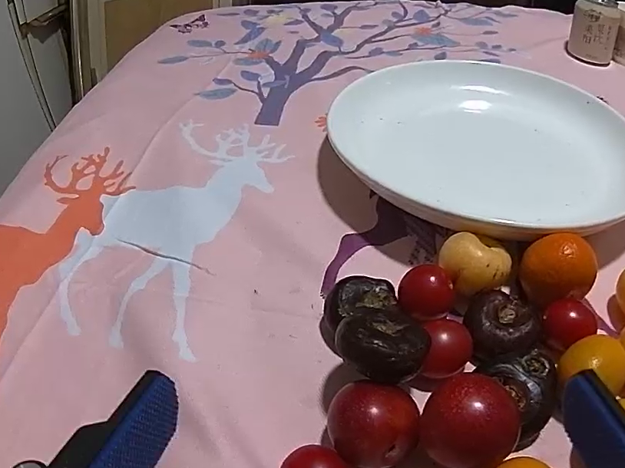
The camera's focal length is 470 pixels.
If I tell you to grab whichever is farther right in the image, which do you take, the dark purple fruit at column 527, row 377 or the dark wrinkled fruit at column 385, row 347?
the dark purple fruit
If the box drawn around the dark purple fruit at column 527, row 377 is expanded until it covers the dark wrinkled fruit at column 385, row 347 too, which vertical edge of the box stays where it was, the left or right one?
right
